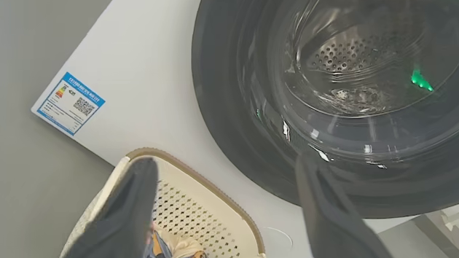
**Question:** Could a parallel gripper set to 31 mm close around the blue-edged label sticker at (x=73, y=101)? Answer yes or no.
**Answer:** no

